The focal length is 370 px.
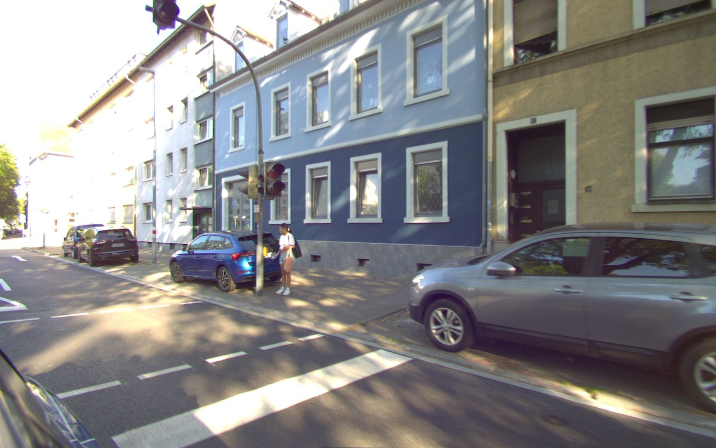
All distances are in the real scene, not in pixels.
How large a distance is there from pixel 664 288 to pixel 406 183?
25.4ft

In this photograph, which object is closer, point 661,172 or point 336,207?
point 661,172

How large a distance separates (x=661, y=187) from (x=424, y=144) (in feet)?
17.3

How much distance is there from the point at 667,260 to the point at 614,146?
3.82 meters

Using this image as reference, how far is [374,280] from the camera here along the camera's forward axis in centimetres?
1063

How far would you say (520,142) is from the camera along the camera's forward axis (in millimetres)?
9556

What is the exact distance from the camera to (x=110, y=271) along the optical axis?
14.9 meters

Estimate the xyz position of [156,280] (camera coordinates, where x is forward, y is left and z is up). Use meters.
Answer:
(11.99, 6.32, -1.81)

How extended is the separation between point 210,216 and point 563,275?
715 inches

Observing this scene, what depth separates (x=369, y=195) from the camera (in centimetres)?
1254

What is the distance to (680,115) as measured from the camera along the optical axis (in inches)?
268

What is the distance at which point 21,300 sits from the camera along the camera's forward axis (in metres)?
8.04

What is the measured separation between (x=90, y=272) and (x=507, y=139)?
15598 millimetres

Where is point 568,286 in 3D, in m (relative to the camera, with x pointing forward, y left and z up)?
(3.80, -2.21, -0.64)

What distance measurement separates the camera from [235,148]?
17.5 m

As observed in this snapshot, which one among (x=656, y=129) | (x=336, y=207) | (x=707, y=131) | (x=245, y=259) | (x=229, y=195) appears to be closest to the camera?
(x=707, y=131)

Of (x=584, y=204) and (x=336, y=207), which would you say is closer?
(x=584, y=204)

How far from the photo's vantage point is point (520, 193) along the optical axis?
9454 mm

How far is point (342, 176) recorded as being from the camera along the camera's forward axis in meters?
12.5

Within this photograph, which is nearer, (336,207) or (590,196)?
(590,196)

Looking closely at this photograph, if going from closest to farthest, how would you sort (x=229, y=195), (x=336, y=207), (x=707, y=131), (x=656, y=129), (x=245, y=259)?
(x=707, y=131), (x=656, y=129), (x=245, y=259), (x=336, y=207), (x=229, y=195)

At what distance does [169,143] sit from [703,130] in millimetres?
23635

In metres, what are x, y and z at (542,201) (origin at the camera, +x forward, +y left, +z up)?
(9.13, -4.66, 0.50)
